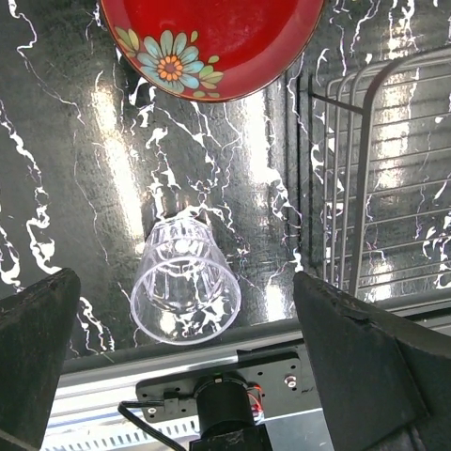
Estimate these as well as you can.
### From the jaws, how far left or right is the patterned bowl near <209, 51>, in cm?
1.3 centimeters right

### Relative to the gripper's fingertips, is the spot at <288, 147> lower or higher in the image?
higher

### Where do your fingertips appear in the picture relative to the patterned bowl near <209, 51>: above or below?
below

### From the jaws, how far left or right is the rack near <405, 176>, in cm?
20.1 centimeters right

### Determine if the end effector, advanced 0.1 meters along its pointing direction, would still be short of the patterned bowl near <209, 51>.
yes

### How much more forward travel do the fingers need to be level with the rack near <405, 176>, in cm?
about 18.0 centimeters

